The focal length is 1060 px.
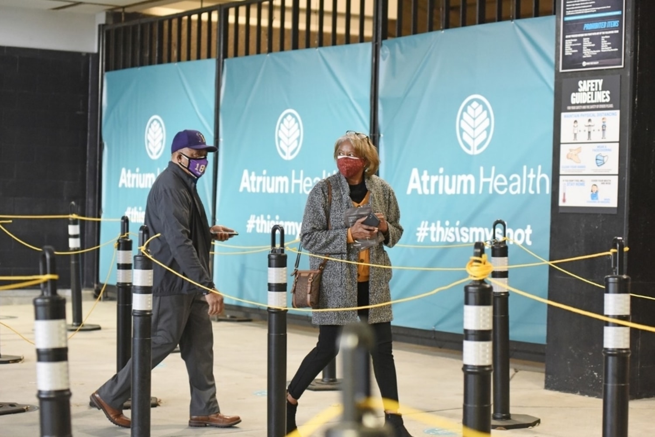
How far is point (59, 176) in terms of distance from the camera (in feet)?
47.2

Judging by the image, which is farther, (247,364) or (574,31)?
(247,364)

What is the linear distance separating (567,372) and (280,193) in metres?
4.44

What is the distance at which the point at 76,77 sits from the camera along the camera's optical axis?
47.5 feet

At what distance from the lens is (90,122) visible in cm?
1459

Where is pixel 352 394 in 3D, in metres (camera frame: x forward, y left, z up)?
(2.94, -0.07, -0.49)

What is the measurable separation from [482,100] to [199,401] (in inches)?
161

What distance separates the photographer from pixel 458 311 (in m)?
9.31

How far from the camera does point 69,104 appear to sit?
47.3 feet

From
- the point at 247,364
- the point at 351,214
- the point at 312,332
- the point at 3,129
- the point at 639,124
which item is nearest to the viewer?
the point at 351,214

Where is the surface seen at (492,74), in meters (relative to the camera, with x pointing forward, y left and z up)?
(9.10, -1.42, 1.23)

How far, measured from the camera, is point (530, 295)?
535 cm

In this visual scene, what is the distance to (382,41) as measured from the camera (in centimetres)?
1016

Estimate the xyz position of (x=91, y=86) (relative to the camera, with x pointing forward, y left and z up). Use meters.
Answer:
(14.58, 3.25, 1.82)

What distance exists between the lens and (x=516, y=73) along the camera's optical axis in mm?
8891

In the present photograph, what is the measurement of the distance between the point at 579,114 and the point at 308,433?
3444mm

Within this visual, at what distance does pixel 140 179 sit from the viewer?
13.5m

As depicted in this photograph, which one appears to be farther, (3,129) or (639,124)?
(3,129)

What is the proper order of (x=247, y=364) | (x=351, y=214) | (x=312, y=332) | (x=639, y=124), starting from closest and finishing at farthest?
(x=351, y=214) → (x=639, y=124) → (x=247, y=364) → (x=312, y=332)

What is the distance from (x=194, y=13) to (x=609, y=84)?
664cm

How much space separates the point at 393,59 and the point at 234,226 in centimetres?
295

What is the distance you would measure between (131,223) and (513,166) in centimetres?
617

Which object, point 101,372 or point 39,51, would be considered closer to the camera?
point 101,372
